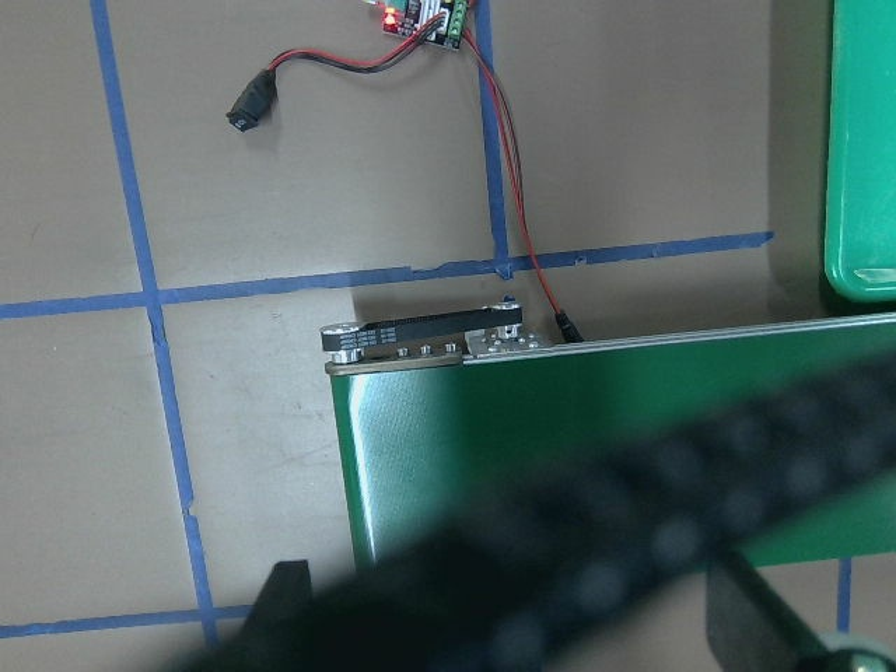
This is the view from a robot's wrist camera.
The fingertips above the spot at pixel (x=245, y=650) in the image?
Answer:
yes
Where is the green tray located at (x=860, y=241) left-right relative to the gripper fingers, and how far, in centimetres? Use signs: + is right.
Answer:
26.0
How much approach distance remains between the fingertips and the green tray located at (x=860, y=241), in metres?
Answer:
0.290
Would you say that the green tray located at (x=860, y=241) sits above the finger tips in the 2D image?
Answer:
yes
